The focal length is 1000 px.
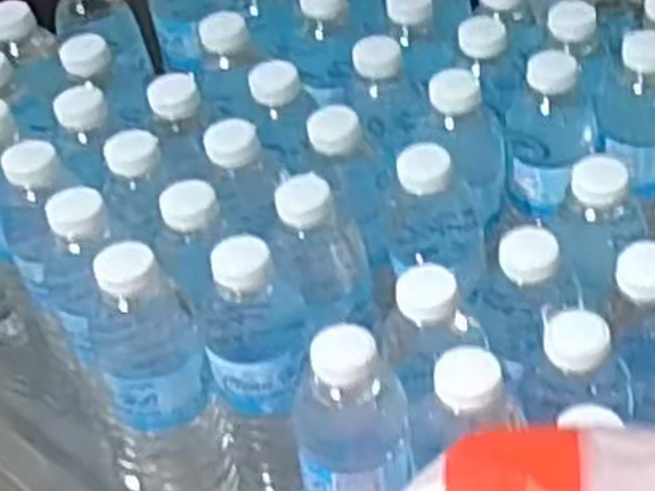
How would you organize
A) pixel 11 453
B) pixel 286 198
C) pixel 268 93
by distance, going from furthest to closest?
pixel 11 453
pixel 268 93
pixel 286 198

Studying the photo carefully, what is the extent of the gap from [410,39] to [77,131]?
0.228 metres

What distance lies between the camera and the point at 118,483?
0.685m

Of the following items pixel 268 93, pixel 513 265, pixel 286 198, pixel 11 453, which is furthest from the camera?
pixel 11 453

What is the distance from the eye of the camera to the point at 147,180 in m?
0.639

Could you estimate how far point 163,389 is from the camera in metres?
0.570

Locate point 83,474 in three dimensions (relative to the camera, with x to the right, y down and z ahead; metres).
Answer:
(-0.163, 0.155, 0.696)

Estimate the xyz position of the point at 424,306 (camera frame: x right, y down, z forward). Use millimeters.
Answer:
(49, 31, 499)

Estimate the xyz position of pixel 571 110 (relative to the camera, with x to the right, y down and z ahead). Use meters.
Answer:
(0.159, -0.088, 0.644)

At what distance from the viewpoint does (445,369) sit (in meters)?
0.461

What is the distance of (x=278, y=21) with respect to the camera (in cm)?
74.7

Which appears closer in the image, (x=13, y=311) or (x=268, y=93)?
(x=268, y=93)

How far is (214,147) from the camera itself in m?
0.606

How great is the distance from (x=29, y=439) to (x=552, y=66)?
446 millimetres

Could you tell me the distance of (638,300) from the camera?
0.490 metres

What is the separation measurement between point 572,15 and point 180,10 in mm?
336

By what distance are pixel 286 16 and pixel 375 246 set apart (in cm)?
21.9

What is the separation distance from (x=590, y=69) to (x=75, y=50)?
347mm

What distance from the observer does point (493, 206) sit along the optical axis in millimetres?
648

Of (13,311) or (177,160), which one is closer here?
(177,160)

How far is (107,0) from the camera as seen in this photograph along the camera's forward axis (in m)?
0.792

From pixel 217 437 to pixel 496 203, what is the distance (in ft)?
0.767
